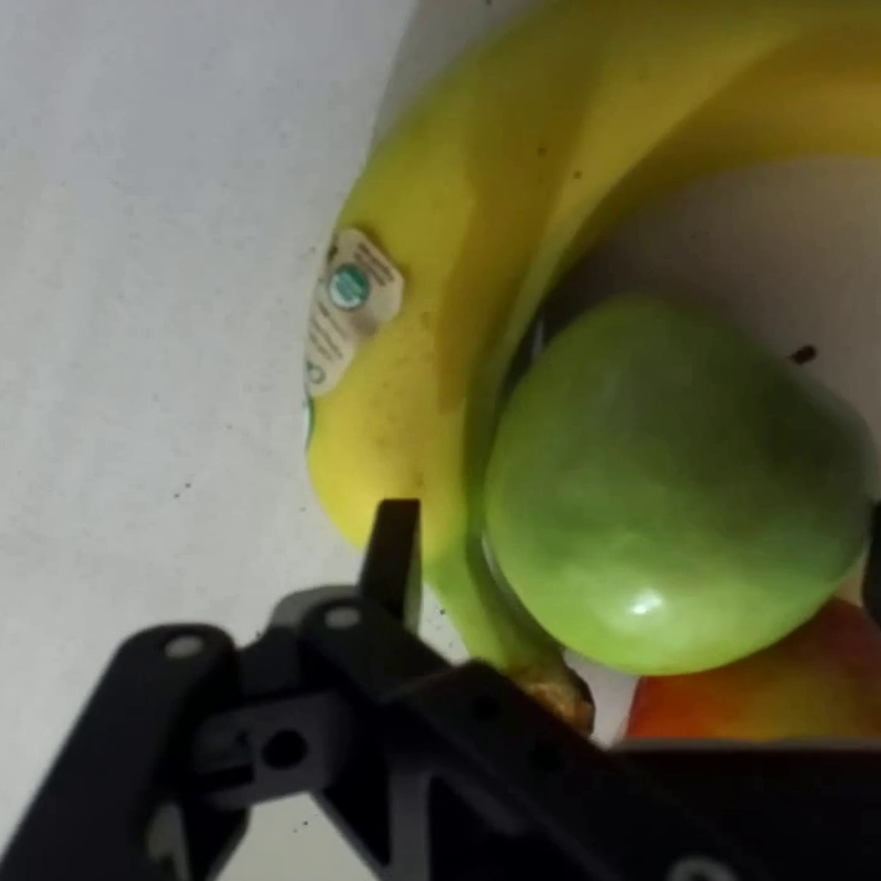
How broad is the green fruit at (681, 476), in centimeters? about 6.7 centimeters
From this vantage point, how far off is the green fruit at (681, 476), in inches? about 5.9 inches
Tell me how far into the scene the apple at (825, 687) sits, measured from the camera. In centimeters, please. about 17.2 centimeters
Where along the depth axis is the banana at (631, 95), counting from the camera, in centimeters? about 15.8 centimeters
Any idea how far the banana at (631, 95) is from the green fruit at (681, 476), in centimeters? about 6.7 centimeters
